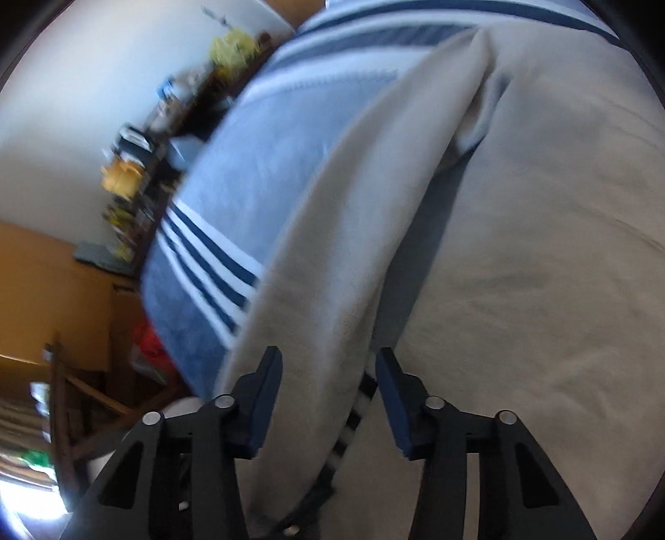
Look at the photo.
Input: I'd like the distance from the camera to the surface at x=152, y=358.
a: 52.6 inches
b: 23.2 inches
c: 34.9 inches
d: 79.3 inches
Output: c
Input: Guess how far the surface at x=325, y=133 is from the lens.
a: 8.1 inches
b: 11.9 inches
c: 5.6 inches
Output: a
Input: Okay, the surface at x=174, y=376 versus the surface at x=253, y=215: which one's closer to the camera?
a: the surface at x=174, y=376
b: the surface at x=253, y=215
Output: b
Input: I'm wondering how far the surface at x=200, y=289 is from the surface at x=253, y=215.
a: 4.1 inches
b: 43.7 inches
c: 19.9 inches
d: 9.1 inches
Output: a
